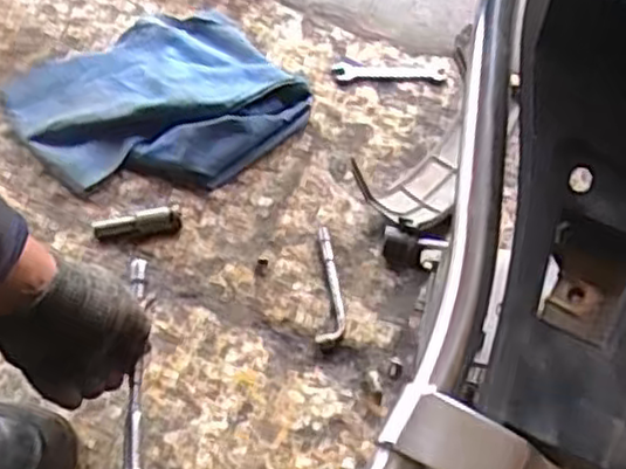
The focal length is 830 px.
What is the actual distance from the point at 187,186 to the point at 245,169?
2.21 inches

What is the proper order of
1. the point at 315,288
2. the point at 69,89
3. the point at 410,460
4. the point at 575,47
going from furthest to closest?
the point at 69,89
the point at 315,288
the point at 575,47
the point at 410,460

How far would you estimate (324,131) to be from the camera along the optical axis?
82.6cm

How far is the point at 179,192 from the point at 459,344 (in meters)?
0.512

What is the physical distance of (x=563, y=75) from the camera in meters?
0.324

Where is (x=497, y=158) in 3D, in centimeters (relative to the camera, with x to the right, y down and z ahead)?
(7.2, -3.0, 32.3)

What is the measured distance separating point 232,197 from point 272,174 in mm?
46

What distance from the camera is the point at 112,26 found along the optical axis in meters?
0.911

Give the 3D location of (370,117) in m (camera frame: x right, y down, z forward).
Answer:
(0.058, -0.118, 0.838)

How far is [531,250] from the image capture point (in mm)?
313

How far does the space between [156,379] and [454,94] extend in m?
0.430

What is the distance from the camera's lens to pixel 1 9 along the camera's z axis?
3.021ft

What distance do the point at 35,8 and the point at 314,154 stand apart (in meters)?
0.378

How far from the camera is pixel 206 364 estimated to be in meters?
0.674

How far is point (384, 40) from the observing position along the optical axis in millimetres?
900

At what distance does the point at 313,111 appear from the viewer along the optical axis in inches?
32.70

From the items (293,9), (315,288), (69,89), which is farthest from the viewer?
(293,9)

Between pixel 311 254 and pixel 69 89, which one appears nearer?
pixel 311 254

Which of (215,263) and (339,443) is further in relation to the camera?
(215,263)

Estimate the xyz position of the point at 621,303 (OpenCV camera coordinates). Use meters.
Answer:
(0.115, 0.026, 0.307)

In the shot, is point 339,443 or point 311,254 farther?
point 311,254

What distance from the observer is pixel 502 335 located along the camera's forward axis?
29.9 cm

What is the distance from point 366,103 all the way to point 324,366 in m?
0.299
